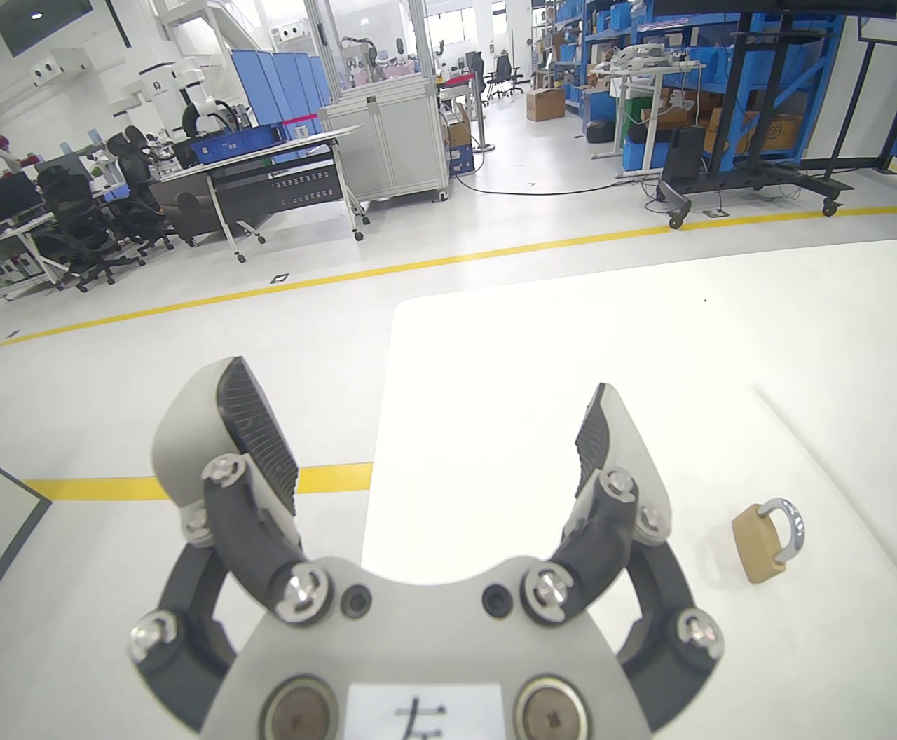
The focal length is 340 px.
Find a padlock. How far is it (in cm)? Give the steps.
Location: (761, 553)
Edges: (759, 504), (782, 571)
Apparent span = sqrt((782 - 759)^2 + (571 - 504)^2) = 71 px
True span: about 4.2 cm
Distance from the camera = focal length * true span / apparent span = 340 * 4.2 / 71 = 20.1 cm
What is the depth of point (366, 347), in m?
1.462
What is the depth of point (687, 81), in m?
2.199
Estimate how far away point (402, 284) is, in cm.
179.9
